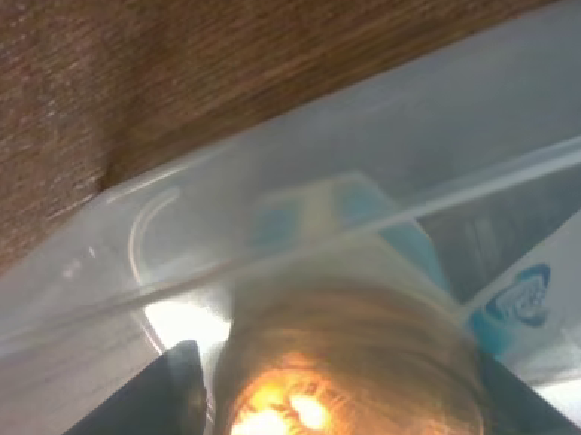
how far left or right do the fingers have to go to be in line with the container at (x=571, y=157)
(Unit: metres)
Right by 0.05 metres
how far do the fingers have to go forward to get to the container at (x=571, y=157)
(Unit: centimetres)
~3 centimetres
